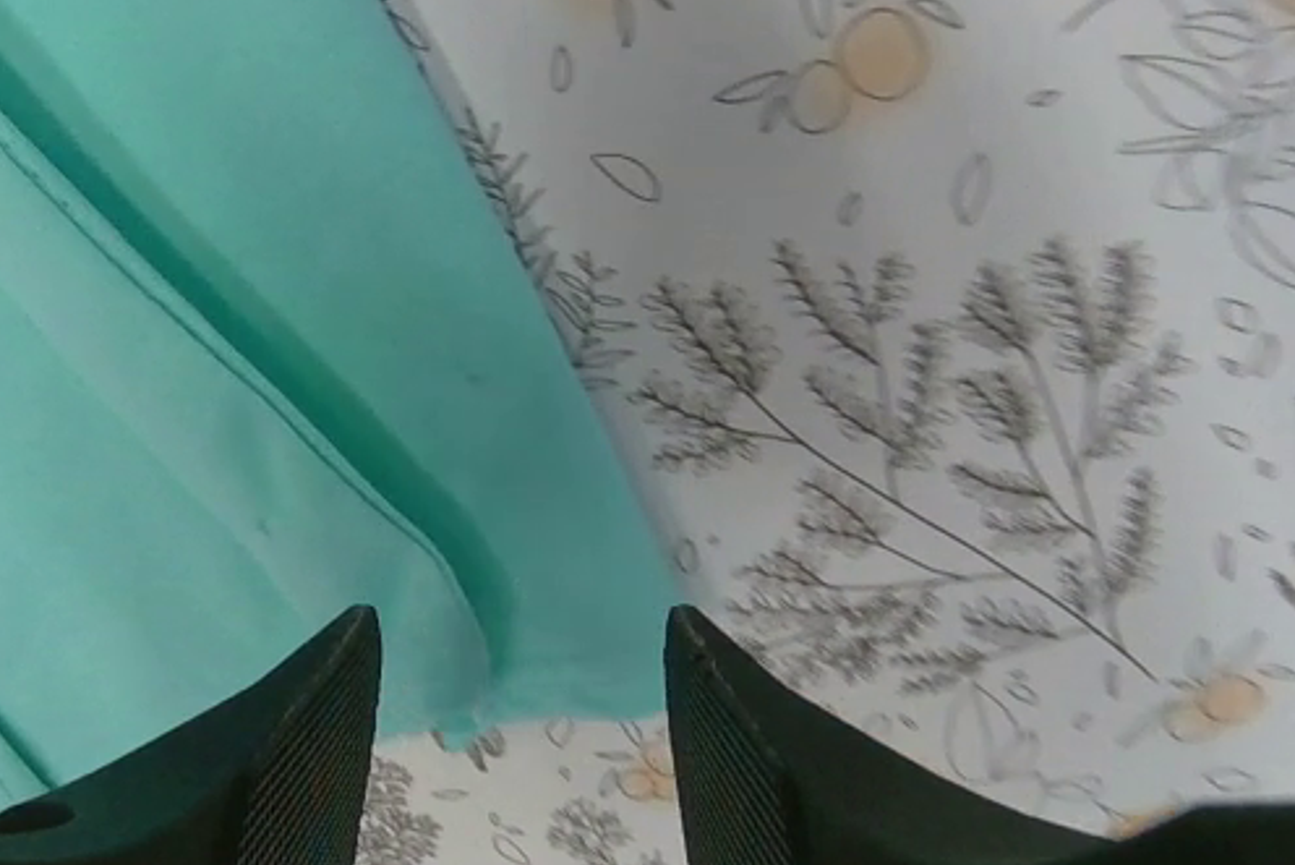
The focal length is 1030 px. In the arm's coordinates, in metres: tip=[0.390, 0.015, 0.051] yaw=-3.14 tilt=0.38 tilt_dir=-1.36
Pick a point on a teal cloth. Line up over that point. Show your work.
Teal cloth: pixel (90, 461)
Spot straight below the gripper: (538, 504)
Error right in the image ≈ -0.084 m
Error up in the image ≈ 0.003 m
Image right, in the arm's axes = (cos(yaw), sin(yaw)) = (cos(-3.14), sin(-3.14)) = (-1.000, -0.002)
Image up, in the arm's axes = (-sin(yaw), cos(yaw)) = (0.002, -1.000)
Move = error right × image right + error up × image up = -0.084 × (-1.000, -0.002) + 0.003 × (0.002, -1.000) = (0.084, -0.003) m
Target = tip + move = (0.390, 0.015) + (0.084, -0.003) = (0.474, 0.012) m
Distance to move = √(0.084² + (-0.003)²) = 0.084 m
Lined up before the move (within 0.02 m)? 0.084 ≥ 0.02, so no
